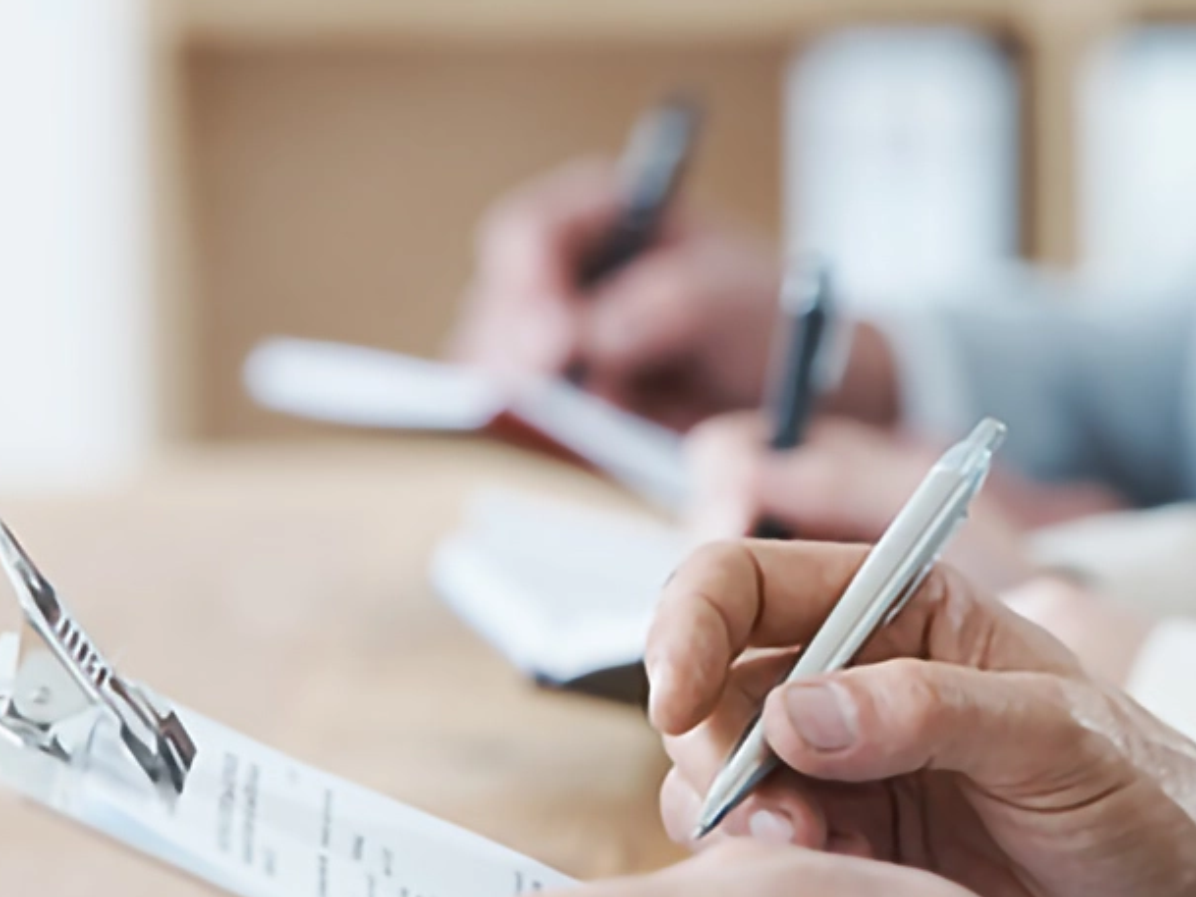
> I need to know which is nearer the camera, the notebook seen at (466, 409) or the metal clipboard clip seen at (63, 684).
metal clipboard clip
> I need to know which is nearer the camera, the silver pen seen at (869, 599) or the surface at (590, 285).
silver pen seen at (869, 599)
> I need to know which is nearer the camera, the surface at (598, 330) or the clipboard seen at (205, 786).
clipboard seen at (205, 786)
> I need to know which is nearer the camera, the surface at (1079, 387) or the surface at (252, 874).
surface at (252, 874)
